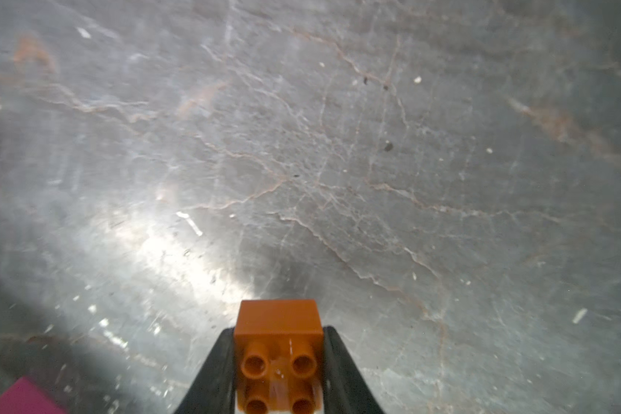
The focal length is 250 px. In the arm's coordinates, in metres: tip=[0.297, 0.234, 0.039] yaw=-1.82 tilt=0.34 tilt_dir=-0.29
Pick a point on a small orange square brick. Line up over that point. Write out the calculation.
Small orange square brick: pixel (277, 320)
Where the gripper would land: (279, 340)
Gap right in the picture ≈ -0.001 m
Gap up in the picture ≈ 0.009 m
Picture right, in the arm's axes = (cos(yaw), sin(yaw)) = (cos(-1.82), sin(-1.82)) = (-0.247, -0.969)
Picture up, in the arm's axes = (-sin(yaw), cos(yaw)) = (0.969, -0.247)
Move = gap right × picture right + gap up × picture up = -0.001 × (-0.247, -0.969) + 0.009 × (0.969, -0.247) = (0.009, -0.001) m
New position = tip + move = (0.297, 0.234) + (0.009, -0.001) = (0.306, 0.233) m
Length of the move = √(0.009² + (-0.001)²) = 0.009 m
Lined up to begin with (within 0.02 m)? 0.009 < 0.02, so yes
